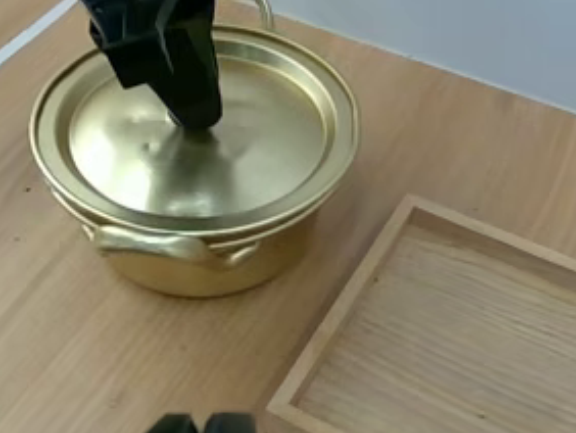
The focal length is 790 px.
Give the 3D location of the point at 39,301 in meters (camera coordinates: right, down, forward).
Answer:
(-0.135, 0.046, 0.431)

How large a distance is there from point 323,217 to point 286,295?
62 millimetres

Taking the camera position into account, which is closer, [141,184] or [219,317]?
[141,184]

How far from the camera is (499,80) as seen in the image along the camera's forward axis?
55.3 centimetres

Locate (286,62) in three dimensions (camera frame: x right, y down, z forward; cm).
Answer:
(-0.1, -8.8, 45.2)

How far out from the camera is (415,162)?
1.662 feet

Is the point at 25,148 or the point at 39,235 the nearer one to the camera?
the point at 39,235

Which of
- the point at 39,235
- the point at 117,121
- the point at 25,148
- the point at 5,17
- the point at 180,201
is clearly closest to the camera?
the point at 180,201

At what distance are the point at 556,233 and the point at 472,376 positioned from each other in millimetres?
122

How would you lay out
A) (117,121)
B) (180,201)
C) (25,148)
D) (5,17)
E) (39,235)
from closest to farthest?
(180,201) < (117,121) < (39,235) < (25,148) < (5,17)

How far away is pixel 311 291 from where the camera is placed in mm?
438

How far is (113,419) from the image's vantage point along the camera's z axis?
38.4 centimetres

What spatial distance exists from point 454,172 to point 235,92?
155mm

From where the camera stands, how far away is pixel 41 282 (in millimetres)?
440

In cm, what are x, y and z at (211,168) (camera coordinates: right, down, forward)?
(-3.8, -2.4, 39.5)

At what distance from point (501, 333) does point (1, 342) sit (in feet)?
0.86

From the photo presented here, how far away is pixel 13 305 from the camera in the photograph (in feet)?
1.41

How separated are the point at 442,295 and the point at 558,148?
157 millimetres

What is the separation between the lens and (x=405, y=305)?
0.42 metres

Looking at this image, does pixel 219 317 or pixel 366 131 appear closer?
pixel 219 317

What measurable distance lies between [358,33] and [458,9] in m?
0.08

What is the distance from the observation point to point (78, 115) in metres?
0.43

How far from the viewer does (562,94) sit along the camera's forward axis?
53.6 cm
